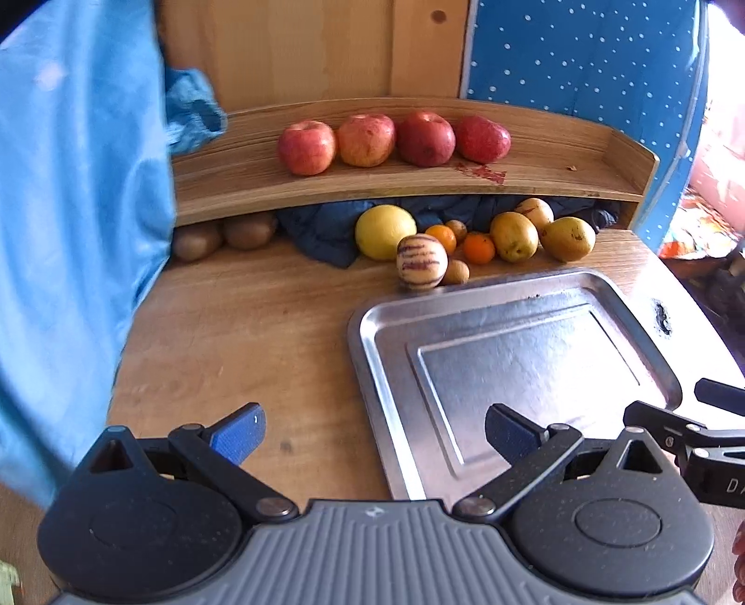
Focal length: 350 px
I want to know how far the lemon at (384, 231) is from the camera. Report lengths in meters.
Approx. 0.316 m.
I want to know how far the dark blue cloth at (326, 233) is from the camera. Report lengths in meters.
Approx. 0.336 m.
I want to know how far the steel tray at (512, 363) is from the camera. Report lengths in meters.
Approx. 0.272 m.
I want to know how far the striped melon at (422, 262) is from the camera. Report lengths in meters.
Approx. 0.287 m.
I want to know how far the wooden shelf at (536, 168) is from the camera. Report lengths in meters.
Approx. 0.386 m.
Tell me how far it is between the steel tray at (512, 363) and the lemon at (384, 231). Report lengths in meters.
Approx. 0.166 m.
